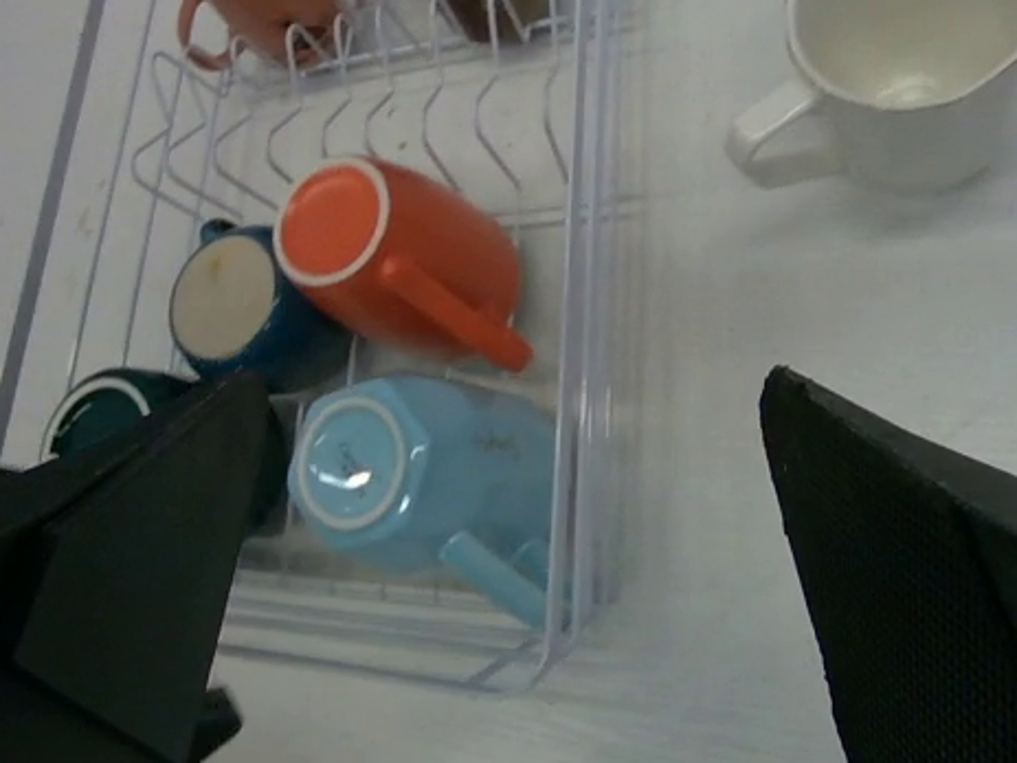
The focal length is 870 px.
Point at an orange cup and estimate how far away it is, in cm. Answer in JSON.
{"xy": [383, 247], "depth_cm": 33.9}
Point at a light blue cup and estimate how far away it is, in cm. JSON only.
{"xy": [418, 471], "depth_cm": 29.2}
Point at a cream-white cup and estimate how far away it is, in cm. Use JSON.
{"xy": [921, 5], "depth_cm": 32.7}
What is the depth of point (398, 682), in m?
0.413
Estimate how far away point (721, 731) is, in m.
0.349
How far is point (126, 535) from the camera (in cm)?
9.8
